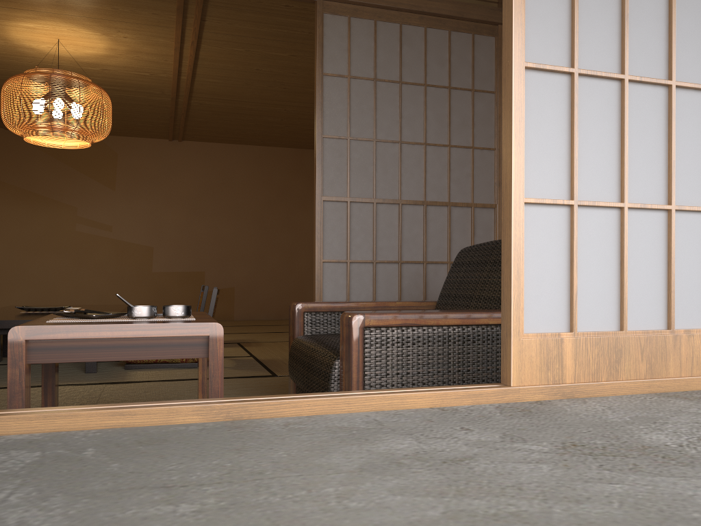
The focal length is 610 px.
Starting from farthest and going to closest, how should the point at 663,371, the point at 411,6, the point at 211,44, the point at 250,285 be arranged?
the point at 250,285
the point at 211,44
the point at 411,6
the point at 663,371

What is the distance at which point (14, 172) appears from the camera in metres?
7.77

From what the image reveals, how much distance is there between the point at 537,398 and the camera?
1.27m

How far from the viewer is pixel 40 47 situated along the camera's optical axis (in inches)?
197

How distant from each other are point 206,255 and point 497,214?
602 cm

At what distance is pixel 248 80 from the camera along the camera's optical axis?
580 centimetres

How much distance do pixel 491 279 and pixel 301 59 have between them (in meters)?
3.68

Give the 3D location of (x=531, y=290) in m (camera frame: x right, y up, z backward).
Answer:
(0.99, -0.08, -3.31)

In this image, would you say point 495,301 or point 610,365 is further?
point 495,301

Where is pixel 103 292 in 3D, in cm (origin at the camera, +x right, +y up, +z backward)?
(-330, -23, -808)

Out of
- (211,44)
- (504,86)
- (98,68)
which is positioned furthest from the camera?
(98,68)

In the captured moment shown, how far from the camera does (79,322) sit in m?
1.67

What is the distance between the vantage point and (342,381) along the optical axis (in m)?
1.76

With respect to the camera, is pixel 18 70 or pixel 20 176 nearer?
pixel 18 70

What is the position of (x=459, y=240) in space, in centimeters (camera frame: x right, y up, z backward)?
(66, 21, -367)

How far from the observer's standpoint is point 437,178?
398cm

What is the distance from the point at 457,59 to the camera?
169 inches

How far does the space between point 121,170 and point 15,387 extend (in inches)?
283

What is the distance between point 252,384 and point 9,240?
19.0 feet

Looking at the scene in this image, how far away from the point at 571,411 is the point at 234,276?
25.4 ft

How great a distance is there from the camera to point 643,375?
136 centimetres

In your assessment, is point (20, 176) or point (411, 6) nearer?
point (411, 6)

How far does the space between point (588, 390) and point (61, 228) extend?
7.94 m
